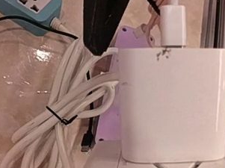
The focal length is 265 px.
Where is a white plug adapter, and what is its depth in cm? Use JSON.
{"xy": [174, 105], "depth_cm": 9.1}
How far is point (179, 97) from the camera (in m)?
0.091
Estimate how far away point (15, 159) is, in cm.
24.1
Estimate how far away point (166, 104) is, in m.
0.091
